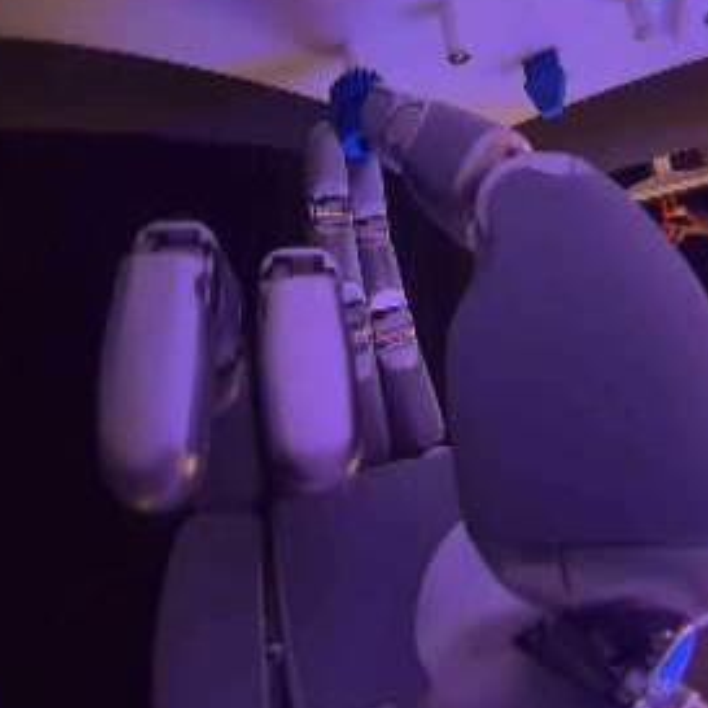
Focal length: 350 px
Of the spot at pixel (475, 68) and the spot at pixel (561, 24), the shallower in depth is the spot at pixel (561, 24).
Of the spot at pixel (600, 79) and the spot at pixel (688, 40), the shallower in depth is the spot at pixel (688, 40).
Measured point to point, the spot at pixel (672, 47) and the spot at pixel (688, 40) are 15 millimeters apart.
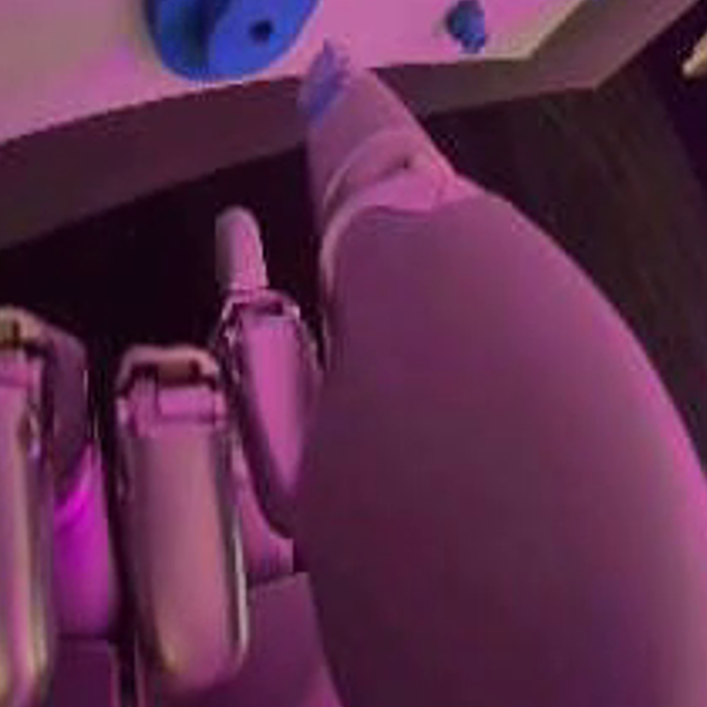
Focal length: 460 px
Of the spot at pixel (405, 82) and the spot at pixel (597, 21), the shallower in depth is the spot at pixel (405, 82).
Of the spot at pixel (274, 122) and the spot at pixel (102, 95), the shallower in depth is the spot at pixel (102, 95).
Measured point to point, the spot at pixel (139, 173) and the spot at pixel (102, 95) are 65 millimeters apart.
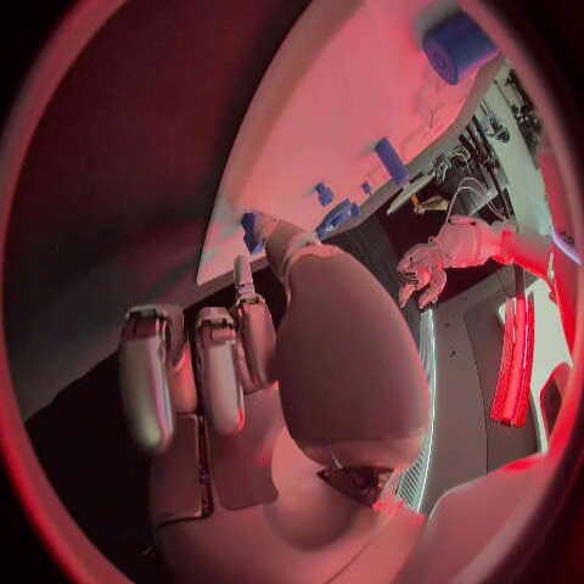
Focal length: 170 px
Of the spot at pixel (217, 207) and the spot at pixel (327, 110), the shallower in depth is the spot at pixel (327, 110).
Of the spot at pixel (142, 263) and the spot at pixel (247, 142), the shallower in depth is the spot at pixel (247, 142).
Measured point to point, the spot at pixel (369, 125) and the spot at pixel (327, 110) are 52 millimeters apart.
